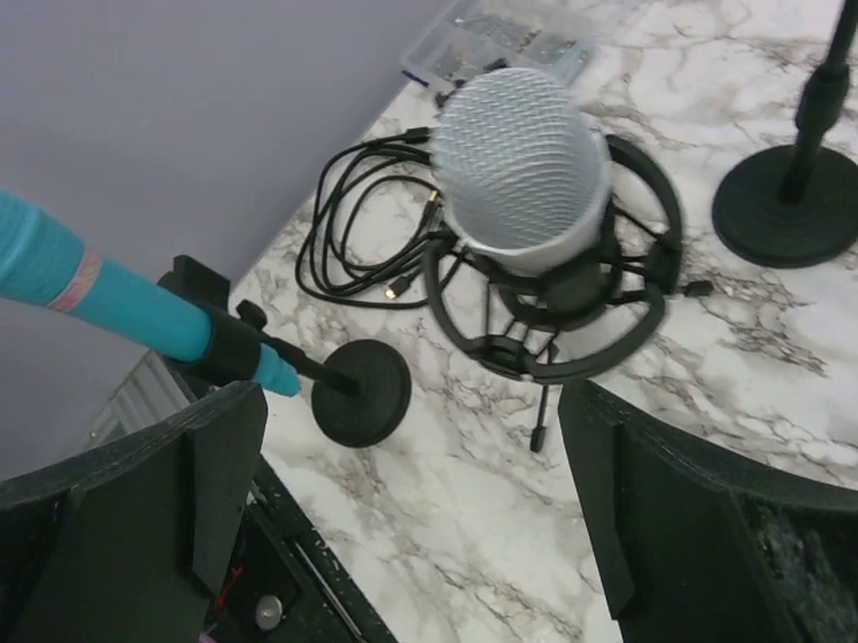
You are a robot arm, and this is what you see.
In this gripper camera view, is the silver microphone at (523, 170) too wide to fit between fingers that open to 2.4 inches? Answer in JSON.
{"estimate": false}
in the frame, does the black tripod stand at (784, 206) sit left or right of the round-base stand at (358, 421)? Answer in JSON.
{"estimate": "right"}
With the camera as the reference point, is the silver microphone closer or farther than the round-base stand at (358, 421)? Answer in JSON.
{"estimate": "closer"}
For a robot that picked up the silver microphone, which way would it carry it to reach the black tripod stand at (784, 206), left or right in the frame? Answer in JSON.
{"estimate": "right"}
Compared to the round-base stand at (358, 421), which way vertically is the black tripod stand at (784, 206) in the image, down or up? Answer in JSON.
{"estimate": "up"}
